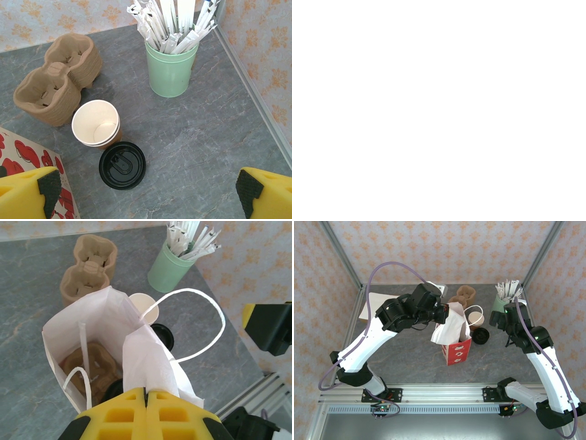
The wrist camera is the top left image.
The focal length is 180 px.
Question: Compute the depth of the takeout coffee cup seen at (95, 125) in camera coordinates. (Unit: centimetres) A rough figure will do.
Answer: 41 centimetres

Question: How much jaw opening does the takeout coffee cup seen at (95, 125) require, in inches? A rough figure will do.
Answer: 4 inches

